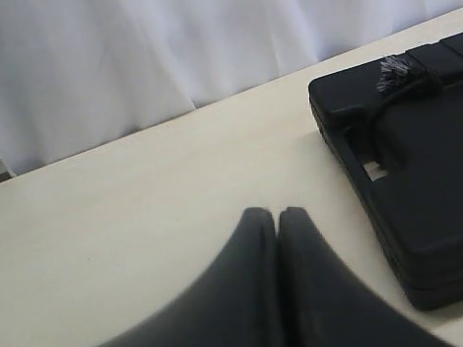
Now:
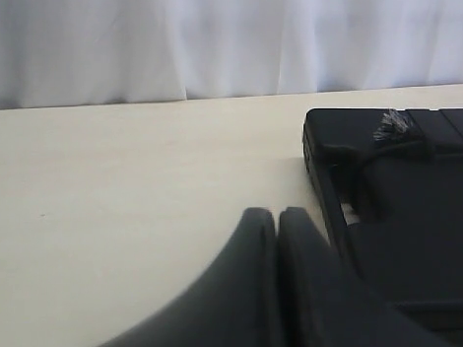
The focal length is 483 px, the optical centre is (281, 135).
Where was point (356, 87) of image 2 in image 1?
[356, 44]
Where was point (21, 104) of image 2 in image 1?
[45, 161]
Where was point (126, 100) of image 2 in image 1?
[139, 127]
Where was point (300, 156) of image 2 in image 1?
[315, 129]
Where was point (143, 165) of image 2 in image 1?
[169, 183]
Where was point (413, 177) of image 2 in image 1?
[426, 116]
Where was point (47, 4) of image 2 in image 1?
[37, 60]
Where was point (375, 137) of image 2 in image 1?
[379, 88]
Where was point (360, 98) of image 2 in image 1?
[362, 54]
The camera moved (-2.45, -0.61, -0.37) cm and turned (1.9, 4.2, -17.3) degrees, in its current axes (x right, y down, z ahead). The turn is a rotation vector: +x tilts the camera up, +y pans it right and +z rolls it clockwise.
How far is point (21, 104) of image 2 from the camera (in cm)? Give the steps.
In image 1: (45, 161)
Lens distortion: small
With the camera's turn undone = (45, 161) rotated by (-1.9, -4.2, 17.3) degrees = (1, 98)
Disparity in x = 1 - 21 = -20 px
Pixels from centre = 1 - 281 = -280 px
Depth = (focal length × move right - pixels from centre × move ahead) / disparity = (483 × (-2.45) - (-280) × (-0.37)) / (-20) = (-1183.35 - 103.6) / (-20) = -1286.95 / (-20) = 64.3 cm
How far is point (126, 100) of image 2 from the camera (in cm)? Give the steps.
In image 1: (139, 127)
Lens distortion: small
With the camera's turn undone = (139, 127) rotated by (-1.9, -4.2, 17.3) degrees = (107, 95)
Disparity in x = 107 - 126 = -19 px
Pixels from centre = 107 - 281 = -174 px
Depth = (focal length × move right - pixels from centre × move ahead) / disparity = (483 × (-2.45) - (-174) × (-0.37)) / (-19) = (-1183.35 - 64.38) / (-19) = -1247.73 / (-19) = 65.7 cm
